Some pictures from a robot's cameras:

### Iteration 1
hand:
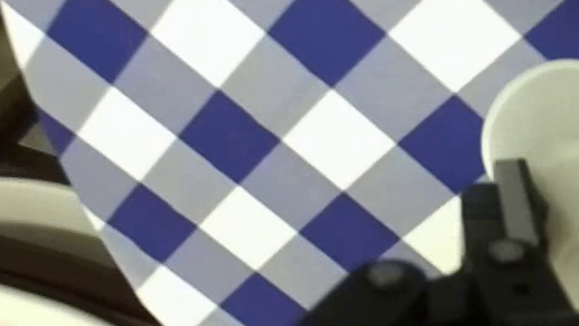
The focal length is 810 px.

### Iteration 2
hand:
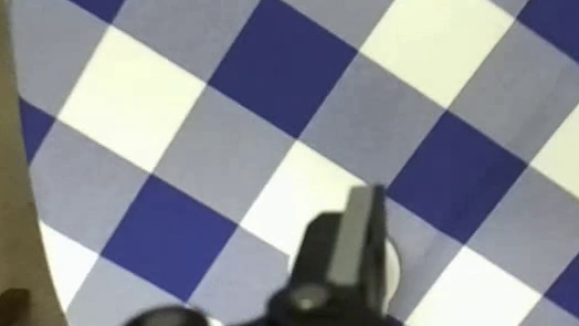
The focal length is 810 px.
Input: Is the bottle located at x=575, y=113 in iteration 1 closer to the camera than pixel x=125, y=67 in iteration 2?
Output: Yes
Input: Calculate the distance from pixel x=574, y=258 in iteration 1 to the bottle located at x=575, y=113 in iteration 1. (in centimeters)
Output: 4.4
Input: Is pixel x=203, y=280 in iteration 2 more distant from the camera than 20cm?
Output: Yes
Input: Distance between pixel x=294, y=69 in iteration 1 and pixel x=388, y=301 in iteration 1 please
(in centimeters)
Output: 28.8
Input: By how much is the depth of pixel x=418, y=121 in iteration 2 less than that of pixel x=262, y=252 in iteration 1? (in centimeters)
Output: 15.8
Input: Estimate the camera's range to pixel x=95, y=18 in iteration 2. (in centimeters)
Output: 32.5
